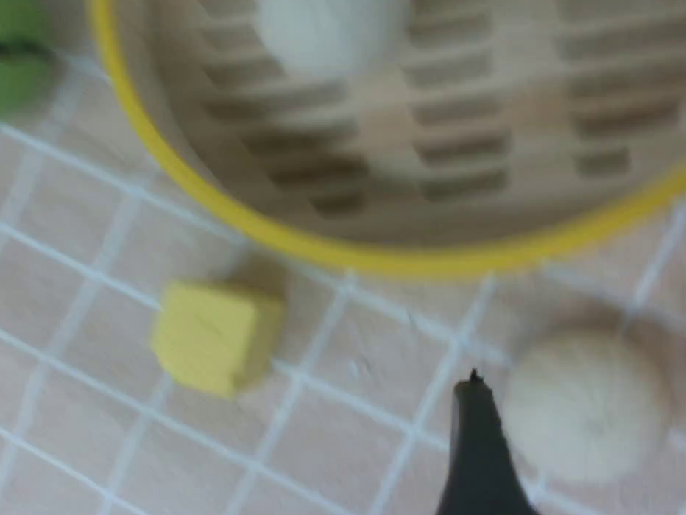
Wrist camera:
Does the basket at (441, 258) lie farther from the camera than point (548, 269)? Write 1 for yes and 0 for no. Answer: 0
Distance of point (205, 87) from the lens, in cm? Roughly is fine. Digits only. Answer: 24
Please report the distance between the lens and point (177, 45). Answer in cm. Roughly is fine. Digits only. Answer: 25
